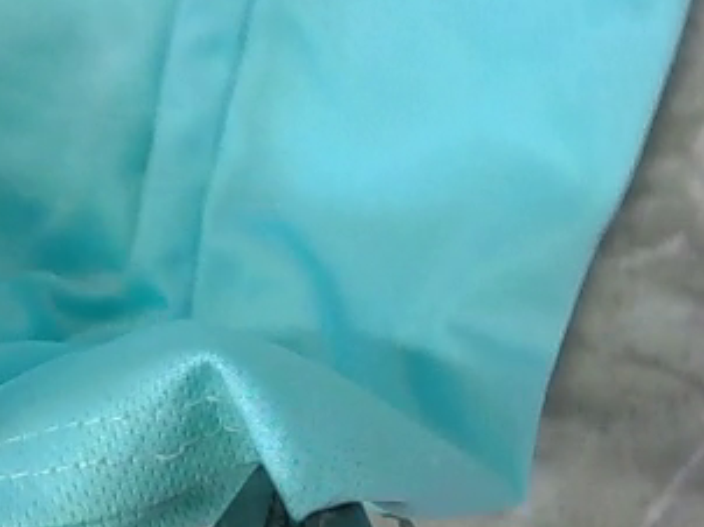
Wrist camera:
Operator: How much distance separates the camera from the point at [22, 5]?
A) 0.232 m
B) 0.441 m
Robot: A) 0.232 m
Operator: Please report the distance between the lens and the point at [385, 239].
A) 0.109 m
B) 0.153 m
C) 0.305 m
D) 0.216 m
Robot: D) 0.216 m
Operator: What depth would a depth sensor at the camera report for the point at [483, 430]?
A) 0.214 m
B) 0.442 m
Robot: A) 0.214 m
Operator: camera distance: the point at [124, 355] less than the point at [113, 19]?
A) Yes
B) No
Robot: A) Yes
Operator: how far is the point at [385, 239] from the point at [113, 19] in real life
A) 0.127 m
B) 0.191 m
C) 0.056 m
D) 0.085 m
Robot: D) 0.085 m
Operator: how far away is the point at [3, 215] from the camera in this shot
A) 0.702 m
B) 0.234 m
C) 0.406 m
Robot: B) 0.234 m
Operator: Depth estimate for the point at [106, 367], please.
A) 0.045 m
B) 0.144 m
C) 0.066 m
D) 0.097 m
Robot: B) 0.144 m
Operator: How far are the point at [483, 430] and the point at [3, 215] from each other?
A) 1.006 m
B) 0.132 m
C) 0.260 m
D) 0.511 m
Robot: B) 0.132 m
